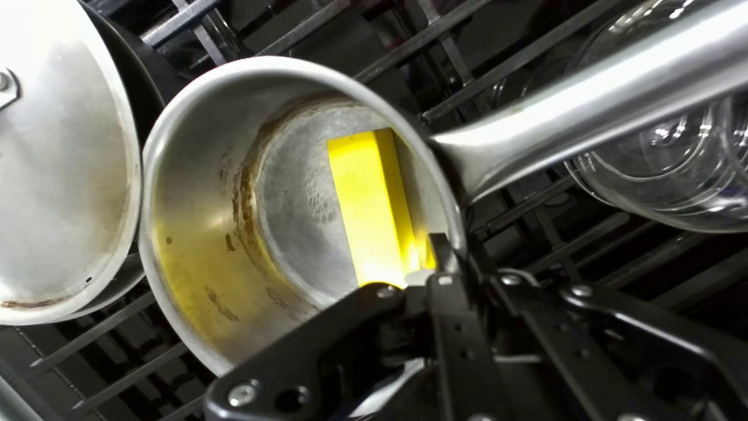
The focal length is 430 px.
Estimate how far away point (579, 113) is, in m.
0.151
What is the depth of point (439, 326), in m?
0.099
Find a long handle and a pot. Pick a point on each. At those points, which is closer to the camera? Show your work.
Long handle: at (681, 68), depth ≈ 13.4 cm
Pot: at (245, 252), depth ≈ 24.9 cm
Depths: 13.4 < 24.9
Closer: long handle
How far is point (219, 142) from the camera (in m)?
0.213
